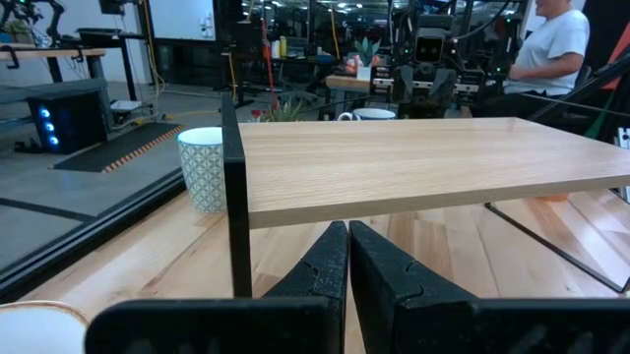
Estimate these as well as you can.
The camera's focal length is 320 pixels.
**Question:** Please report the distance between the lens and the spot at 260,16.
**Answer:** Depth: 3.65 m.

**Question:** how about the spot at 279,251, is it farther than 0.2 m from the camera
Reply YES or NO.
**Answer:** YES

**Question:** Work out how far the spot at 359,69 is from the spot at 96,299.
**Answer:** It comes to 2.00 m.

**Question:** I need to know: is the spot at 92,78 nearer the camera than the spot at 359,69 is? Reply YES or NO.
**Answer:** NO

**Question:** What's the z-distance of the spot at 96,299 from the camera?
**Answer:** It's about 0.30 m away.

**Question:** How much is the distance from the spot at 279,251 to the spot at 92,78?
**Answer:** Roughly 3.59 m in a straight line.

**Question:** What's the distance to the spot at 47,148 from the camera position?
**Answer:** Maybe 2.58 m.

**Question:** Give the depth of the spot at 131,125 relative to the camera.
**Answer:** Approximately 3.40 m.

